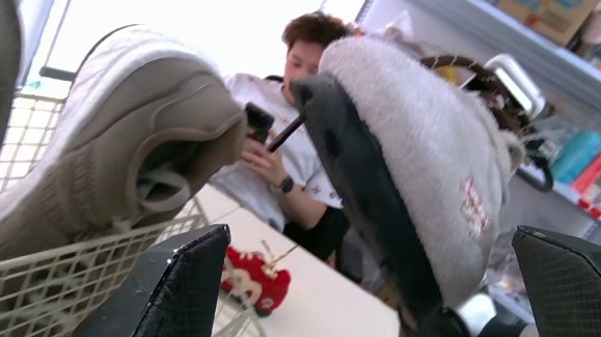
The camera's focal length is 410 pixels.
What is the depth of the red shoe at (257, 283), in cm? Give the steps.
Real size ≈ 8.0 cm
Edge pixels: (233, 267), (282, 299)
Size in the image = √((282 - 233)² + (299 - 267)²) = 59 px
Depth = focal length · real size / size in the image = 410 · 8.0 / 59 = 55.6 cm
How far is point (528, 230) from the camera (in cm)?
9.9
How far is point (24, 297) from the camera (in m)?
0.22
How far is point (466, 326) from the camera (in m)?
0.39
